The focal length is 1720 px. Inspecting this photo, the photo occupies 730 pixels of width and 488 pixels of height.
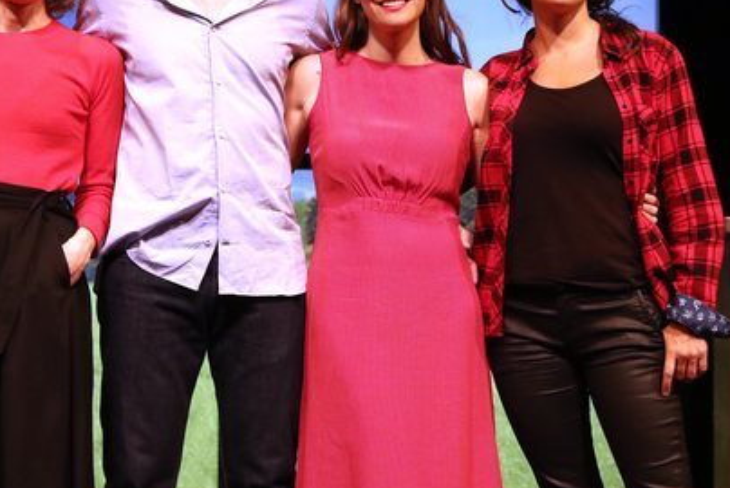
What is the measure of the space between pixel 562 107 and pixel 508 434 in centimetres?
342

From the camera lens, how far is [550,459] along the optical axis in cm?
319

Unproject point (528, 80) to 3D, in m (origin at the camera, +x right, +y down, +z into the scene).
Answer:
(0.31, -0.31, 3.26)

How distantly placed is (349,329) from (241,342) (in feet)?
0.66

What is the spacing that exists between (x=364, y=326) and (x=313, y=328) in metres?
0.10

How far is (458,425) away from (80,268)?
0.73 m

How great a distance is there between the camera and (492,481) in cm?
312

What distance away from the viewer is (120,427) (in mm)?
3067

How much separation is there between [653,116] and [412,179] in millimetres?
471

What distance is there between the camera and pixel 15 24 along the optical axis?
3.07 metres

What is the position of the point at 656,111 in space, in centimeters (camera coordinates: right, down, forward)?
(54, -25, 323)

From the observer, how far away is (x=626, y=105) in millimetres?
3204

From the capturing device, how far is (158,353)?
3073mm

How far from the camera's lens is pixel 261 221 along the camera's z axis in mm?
3104

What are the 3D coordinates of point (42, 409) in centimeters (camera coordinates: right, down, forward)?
(-56, 29, 296)

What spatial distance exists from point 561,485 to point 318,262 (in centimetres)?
60

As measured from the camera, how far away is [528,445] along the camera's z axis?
3.23 meters

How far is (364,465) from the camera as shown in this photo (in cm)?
305
